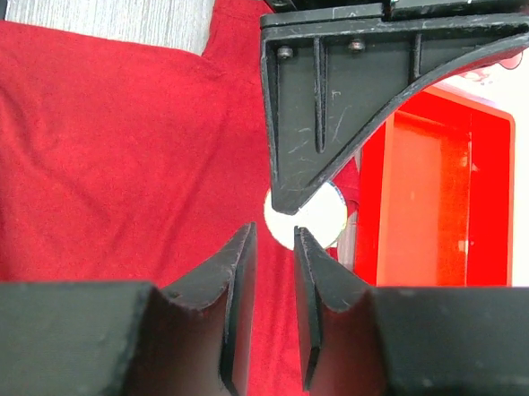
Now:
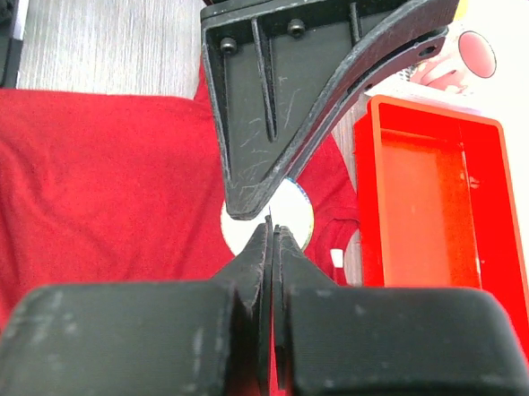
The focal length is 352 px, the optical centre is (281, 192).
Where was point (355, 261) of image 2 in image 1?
[349, 241]
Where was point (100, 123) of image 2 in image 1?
[99, 71]
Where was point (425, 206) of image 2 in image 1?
[424, 193]
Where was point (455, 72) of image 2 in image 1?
hidden
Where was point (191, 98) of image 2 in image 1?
[199, 53]
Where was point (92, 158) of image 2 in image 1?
[88, 109]
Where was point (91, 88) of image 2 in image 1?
[91, 30]
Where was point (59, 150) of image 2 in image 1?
[52, 97]
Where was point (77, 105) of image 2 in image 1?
[74, 47]
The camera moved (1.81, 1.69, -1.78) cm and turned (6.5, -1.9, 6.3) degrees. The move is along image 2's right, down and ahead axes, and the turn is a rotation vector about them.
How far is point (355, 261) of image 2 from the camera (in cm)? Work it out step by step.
Same point in image 1: (349, 241)
Lens distortion: small
With the camera's turn undone = (349, 241) rotated by (-6.5, 1.9, -6.3) degrees = (370, 274)
Shift in x = 370 - 355 = 15 px
Pixels from centre = 370 - 281 = 89 px
Depth = (focal length * move right - pixels from centre * move ahead) / shift = (352 * 1.81 - 89 * (-1.78)) / 15 = (637.12 - (-158.42)) / 15 = 795.54 / 15 = 53.0 cm
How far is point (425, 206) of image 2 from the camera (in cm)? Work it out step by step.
Same point in image 1: (424, 193)
Lens distortion: small
With the camera's turn undone = (424, 193) rotated by (-6.5, 1.9, -6.3) degrees = (440, 217)
Shift in x = 440 - 425 = 15 px
Pixels from centre = 440 - 281 = 159 px
Depth = (focal length * move right - pixels from centre * move ahead) / shift = (352 * 1.81 - 159 * (-1.78)) / 15 = (637.12 - (-283.02)) / 15 = 920.14 / 15 = 61.3 cm
